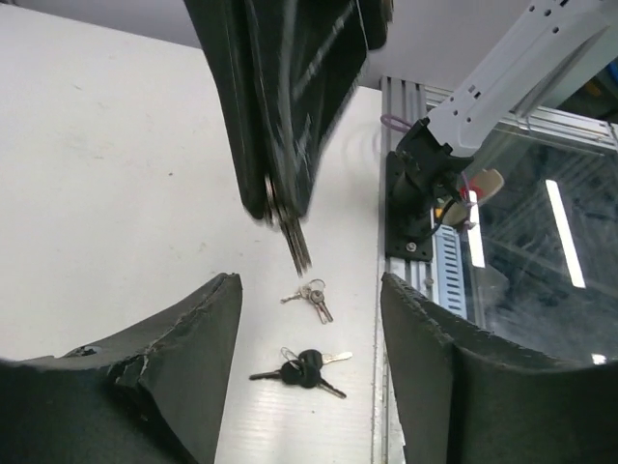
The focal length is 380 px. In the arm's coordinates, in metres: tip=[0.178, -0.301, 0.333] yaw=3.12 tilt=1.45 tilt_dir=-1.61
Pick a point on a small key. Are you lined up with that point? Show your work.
Small key: pixel (316, 297)
Going straight down, the gripper lands at: (264, 407)
Offset right in the picture ≈ 0.055 m
Offset up in the picture ≈ 0.130 m
Picture right, in the arm's axes = (cos(yaw), sin(yaw)) = (cos(3.12), sin(3.12)) = (-1.000, 0.022)
Picture up, in the arm's axes = (-sin(yaw), cos(yaw)) = (-0.022, -1.000)
Move = offset right · picture right + offset up · picture up = 0.055 · (-1.000, 0.022) + 0.130 · (-0.022, -1.000) = (-0.058, -0.129) m
Target = tip + move = (0.178, -0.301) + (-0.058, -0.129) = (0.120, -0.430) m
Length of the move = √((-0.058)² + (-0.129)²) = 0.141 m
Lined up (within 0.02 m)? 0.141 ≥ 0.02, so no
